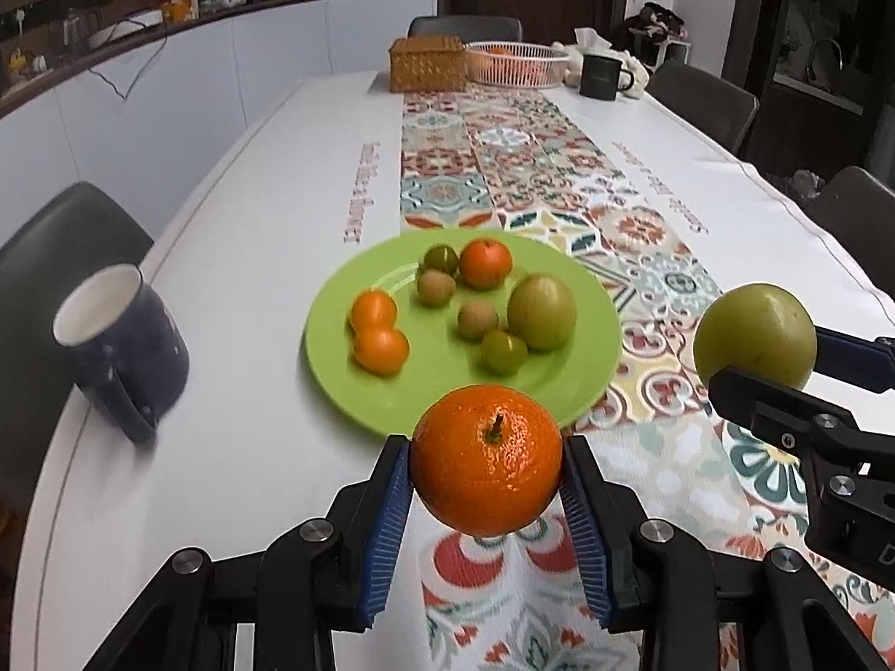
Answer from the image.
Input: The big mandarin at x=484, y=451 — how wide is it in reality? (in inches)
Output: Looks like 1.5 inches.
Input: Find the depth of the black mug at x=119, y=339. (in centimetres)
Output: Roughly 20.2 centimetres.
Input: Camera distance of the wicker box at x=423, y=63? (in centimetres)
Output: 77.7 centimetres.
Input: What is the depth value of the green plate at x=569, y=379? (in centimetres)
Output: Maybe 27.7 centimetres.
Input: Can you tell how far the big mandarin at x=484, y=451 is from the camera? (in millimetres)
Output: 101 millimetres.
